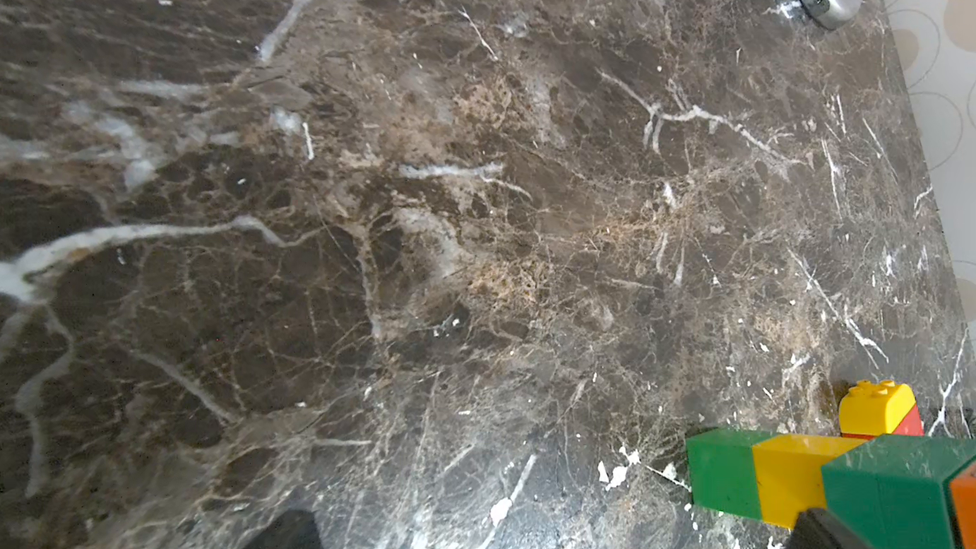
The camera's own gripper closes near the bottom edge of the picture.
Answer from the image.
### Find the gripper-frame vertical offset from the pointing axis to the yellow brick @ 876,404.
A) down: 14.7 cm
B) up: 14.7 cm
A

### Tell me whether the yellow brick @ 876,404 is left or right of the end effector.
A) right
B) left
A

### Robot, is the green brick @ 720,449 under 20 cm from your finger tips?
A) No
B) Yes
B

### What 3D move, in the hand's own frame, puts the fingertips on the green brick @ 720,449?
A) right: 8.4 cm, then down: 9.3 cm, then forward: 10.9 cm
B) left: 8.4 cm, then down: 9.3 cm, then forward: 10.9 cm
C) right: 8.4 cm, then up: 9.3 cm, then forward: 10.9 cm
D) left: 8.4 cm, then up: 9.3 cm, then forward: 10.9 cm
A

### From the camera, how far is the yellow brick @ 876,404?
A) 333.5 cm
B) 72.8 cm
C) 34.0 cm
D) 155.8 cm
C

